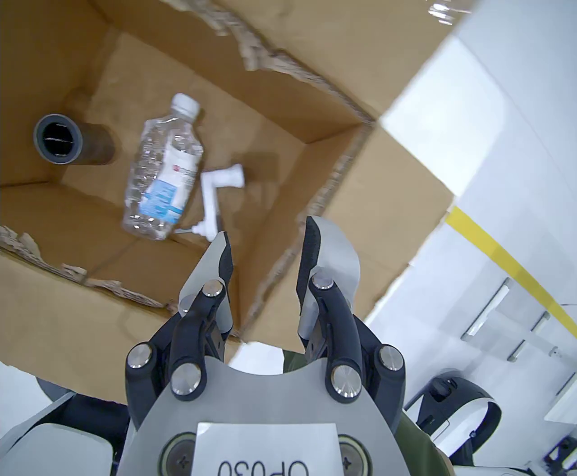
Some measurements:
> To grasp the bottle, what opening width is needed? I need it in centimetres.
~7.7 cm.
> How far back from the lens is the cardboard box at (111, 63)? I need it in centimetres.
~25.0 cm.
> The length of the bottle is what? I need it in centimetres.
~18.0 cm.
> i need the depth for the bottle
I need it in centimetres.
~26.1 cm.
